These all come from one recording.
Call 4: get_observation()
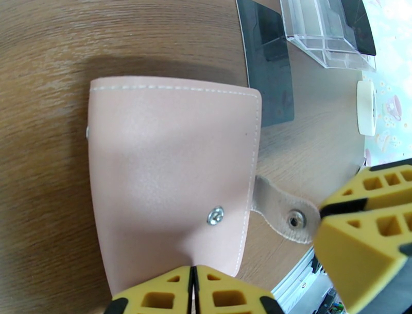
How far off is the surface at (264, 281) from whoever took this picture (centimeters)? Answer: roughly 16.6 cm
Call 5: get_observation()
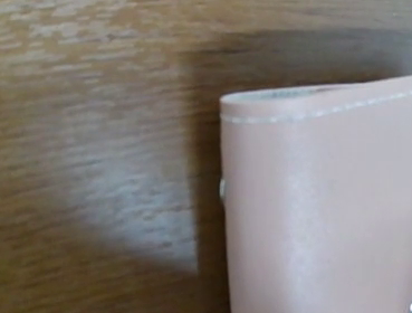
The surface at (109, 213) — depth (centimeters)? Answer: roughly 7.4 cm
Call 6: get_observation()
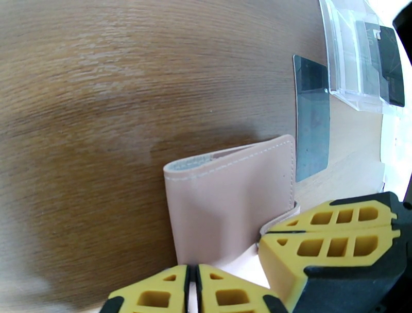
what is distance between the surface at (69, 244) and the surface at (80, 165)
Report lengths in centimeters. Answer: roughly 3.3 cm
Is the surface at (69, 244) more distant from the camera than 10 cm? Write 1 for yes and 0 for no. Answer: 0
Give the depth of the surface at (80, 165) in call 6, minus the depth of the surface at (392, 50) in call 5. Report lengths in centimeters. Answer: -2.9 cm
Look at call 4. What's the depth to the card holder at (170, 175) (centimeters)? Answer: roughly 6.8 cm
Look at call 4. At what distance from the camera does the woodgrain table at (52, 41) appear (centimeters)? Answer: roughly 5.2 cm
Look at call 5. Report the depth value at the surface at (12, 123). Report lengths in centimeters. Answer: roughly 6.5 cm
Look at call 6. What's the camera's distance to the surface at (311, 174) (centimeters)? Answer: roughly 14.3 cm
